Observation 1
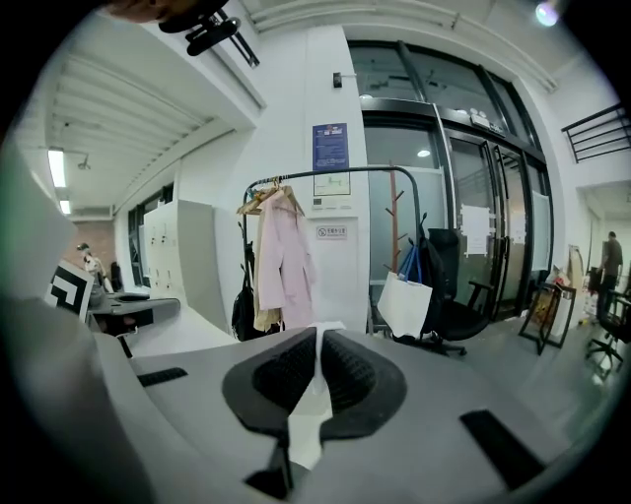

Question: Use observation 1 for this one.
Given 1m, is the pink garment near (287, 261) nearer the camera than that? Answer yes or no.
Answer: yes

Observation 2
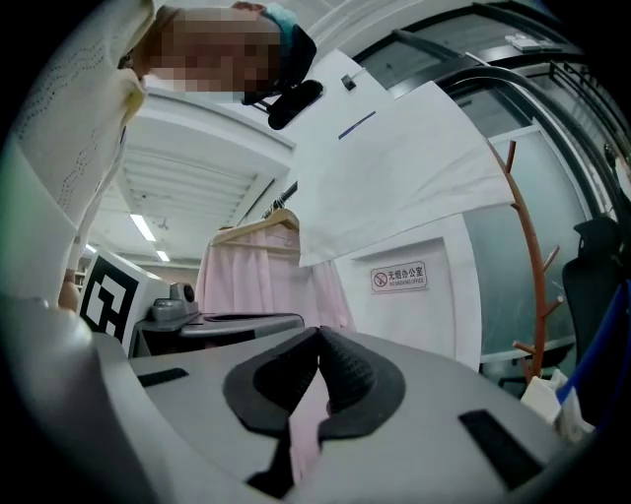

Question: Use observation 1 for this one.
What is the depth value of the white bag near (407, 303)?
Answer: roughly 0.7m

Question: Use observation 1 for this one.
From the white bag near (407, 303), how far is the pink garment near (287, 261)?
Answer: roughly 0.6m

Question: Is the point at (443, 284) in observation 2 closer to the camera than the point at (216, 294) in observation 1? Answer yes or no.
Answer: yes

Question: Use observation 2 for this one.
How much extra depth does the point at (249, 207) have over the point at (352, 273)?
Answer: roughly 1.2m

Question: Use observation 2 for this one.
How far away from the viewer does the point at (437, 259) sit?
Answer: roughly 0.5m

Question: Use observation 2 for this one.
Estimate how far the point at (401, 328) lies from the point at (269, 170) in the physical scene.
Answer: roughly 1.6m

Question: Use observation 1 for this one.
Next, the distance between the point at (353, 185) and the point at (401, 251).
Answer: roughly 0.9m

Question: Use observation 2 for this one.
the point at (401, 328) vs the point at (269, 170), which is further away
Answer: the point at (269, 170)

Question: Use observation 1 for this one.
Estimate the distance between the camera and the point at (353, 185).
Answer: roughly 1.1m

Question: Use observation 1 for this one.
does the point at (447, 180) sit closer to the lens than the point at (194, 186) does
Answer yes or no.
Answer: yes

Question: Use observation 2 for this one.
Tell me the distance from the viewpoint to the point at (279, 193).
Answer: roughly 1.4m

